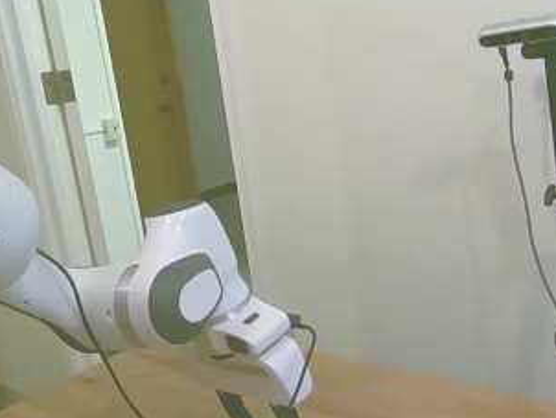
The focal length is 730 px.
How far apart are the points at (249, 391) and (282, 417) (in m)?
0.050
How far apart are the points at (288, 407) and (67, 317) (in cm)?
28.0
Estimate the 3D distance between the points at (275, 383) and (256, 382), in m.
0.034
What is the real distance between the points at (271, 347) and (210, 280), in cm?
10.7
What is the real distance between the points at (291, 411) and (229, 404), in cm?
10.6
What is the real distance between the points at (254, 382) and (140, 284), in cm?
20.5
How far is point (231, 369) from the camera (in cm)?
88.3
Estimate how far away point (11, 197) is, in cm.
57.6
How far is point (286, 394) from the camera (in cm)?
82.6
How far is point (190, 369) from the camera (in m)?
0.952
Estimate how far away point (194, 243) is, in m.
0.789
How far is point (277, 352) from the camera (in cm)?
81.8
